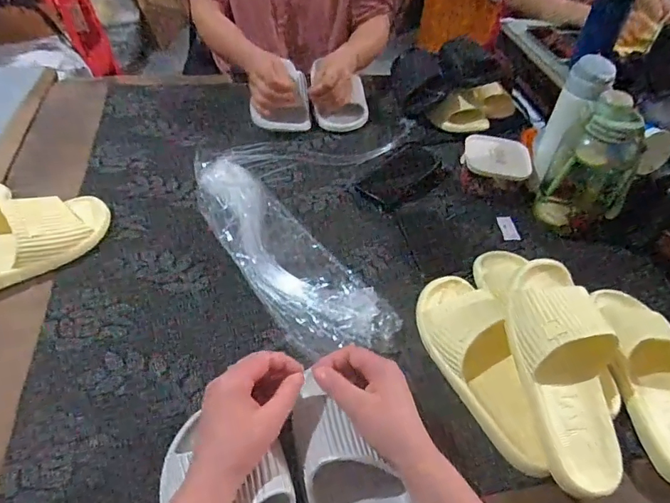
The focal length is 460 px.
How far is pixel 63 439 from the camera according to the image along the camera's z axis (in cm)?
47.7

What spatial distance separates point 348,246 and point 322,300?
123mm

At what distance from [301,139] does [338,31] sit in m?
0.351

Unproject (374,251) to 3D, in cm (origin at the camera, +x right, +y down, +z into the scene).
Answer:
(5.9, -0.1, 68.4)

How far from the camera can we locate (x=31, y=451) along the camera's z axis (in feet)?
1.533

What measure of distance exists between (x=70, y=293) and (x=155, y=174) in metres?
0.260

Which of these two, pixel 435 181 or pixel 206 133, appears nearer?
pixel 435 181

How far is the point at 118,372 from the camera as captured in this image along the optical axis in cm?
53.1

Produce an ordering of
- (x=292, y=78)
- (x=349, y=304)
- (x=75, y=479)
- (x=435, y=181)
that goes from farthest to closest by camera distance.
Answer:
(x=292, y=78) → (x=435, y=181) → (x=349, y=304) → (x=75, y=479)

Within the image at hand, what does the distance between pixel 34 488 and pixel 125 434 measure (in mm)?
82

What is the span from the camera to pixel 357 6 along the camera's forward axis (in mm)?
1047

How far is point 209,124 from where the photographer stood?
0.907 metres

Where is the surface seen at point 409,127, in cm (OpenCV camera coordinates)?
(15.1, -24.9, 92.6)

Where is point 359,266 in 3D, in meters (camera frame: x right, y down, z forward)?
(0.035, 0.022, 0.657)

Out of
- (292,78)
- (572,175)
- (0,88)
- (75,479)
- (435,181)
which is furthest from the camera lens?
(0,88)

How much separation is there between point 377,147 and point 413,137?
7.7 centimetres

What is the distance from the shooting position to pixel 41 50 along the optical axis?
125.5cm

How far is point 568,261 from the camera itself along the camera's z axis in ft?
2.425

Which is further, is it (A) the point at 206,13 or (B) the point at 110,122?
(A) the point at 206,13

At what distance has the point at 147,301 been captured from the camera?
0.603 m

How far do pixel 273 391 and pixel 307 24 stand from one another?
35.15 inches

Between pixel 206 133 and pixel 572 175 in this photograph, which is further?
pixel 206 133

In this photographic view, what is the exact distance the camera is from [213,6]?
965 millimetres
